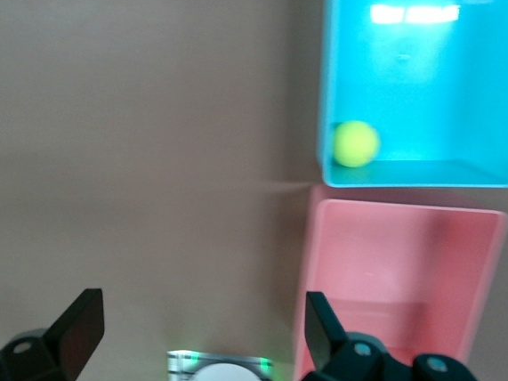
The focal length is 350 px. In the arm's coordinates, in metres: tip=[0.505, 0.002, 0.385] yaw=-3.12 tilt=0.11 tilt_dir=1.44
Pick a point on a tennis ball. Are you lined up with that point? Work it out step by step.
Tennis ball: pixel (355, 153)
Spot straight below the gripper: (224, 158)
Gap right in the picture ≈ 0.178 m
Gap up in the picture ≈ 0.014 m
Picture right, in the arm's axes = (cos(yaw), sin(yaw)) = (cos(-3.12), sin(-3.12)) = (-1.000, -0.022)
Picture up, in the arm's axes = (-sin(yaw), cos(yaw)) = (0.022, -1.000)
Move = gap right · picture right + gap up · picture up = 0.178 · (-1.000, -0.022) + 0.014 · (0.022, -1.000) = (-0.178, -0.018) m
Target = tip + move = (0.505, 0.002) + (-0.178, -0.018) = (0.327, -0.016) m
Length of the move = √((-0.178)² + (-0.018)²) = 0.179 m
Lined up (within 0.02 m)? 0.179 ≥ 0.02, so no
